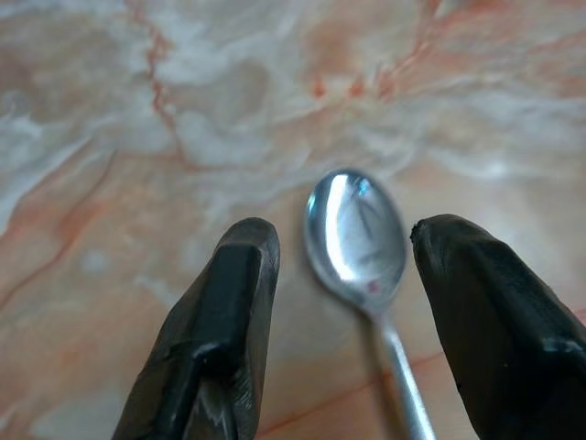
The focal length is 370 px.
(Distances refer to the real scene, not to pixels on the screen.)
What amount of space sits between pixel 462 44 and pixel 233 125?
151 mm

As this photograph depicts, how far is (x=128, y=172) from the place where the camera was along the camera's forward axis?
0.199m

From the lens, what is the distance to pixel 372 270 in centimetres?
14.4

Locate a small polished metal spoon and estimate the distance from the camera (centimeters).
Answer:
(356, 235), 15.1 centimeters

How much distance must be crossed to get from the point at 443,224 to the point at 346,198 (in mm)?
70

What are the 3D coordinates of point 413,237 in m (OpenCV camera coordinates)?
(0.035, 0.006, 0.108)

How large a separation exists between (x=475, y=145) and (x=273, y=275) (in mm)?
148

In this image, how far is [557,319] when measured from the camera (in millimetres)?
59

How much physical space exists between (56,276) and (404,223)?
159mm

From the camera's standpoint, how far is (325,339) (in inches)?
5.49

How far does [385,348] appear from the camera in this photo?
0.136 meters

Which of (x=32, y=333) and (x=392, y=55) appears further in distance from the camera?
(x=392, y=55)

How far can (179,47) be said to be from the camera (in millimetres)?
256

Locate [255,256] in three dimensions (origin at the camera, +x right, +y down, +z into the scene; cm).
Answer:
(-0.7, 0.8, 7.2)

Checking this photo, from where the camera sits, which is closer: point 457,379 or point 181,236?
point 457,379

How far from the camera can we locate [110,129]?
0.218m

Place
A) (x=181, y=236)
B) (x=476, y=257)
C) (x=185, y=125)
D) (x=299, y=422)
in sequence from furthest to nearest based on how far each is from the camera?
1. (x=185, y=125)
2. (x=181, y=236)
3. (x=299, y=422)
4. (x=476, y=257)

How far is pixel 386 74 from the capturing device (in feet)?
0.726
